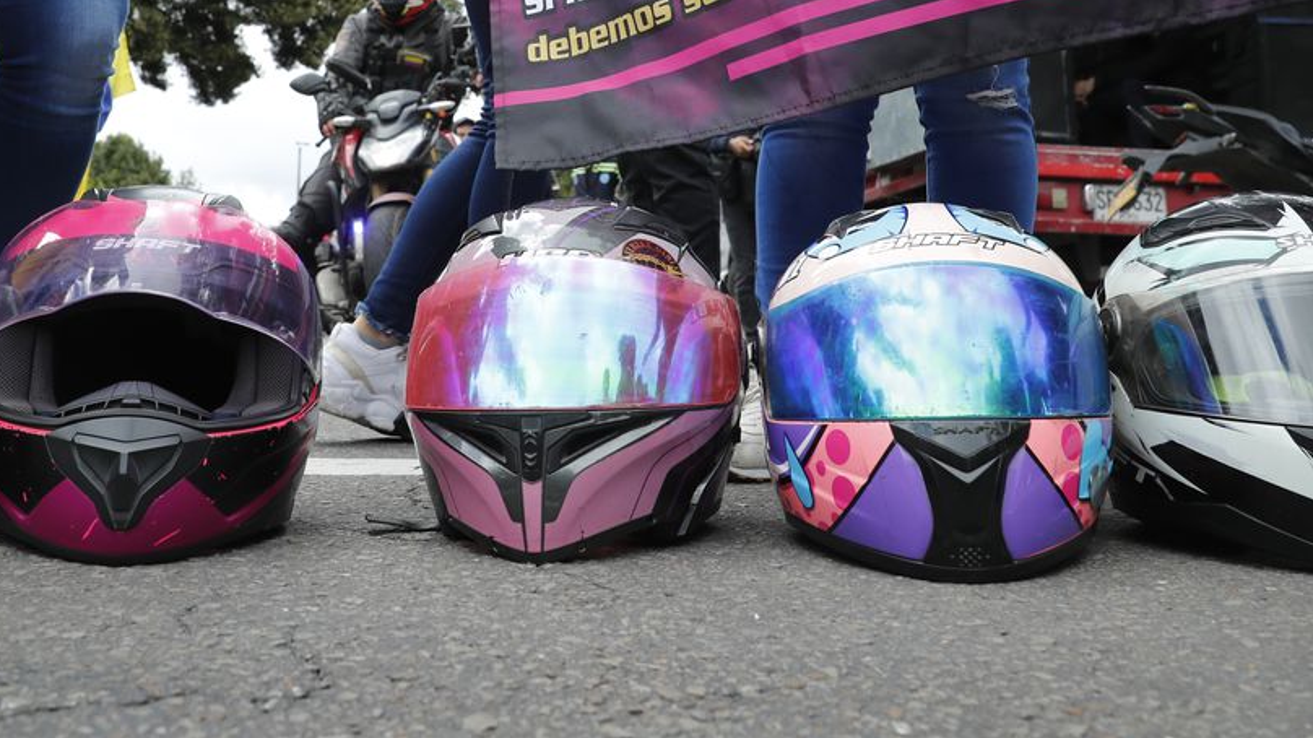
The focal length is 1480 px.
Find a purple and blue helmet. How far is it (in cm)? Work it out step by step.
Location: (938, 395)
Endpoints: (850, 217), (1021, 576)
Size in the image = √((1021 - 850)² + (576 - 217)²) = 398 px
Real size ≈ 27.6 cm
Distance = focal length · real size / size in the image = 1480 · 27.6 / 398 = 102.6 cm
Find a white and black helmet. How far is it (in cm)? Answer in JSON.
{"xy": [1294, 386], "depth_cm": 101.9}
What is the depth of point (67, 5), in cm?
128.3
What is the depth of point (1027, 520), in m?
0.99
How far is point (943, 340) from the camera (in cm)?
101.9
